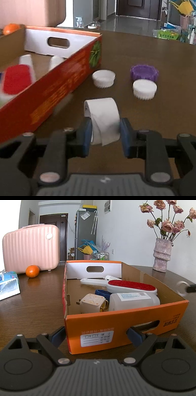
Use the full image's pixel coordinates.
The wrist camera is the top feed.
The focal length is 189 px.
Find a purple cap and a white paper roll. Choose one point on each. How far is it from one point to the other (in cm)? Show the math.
Purple cap: at (143, 72), depth ≈ 35.7 cm
White paper roll: at (104, 120), depth ≈ 13.1 cm
Gap in the image plane ≈ 8.4 cm
Depth gap = 35.7 − 13.1 = 22.6 cm
Total distance = √(gap in the image plane² + depth gap²) = √(8.4² + 22.6²) = 24.1 cm
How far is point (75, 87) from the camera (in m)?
0.326
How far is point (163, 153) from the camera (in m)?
0.072
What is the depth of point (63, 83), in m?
0.281
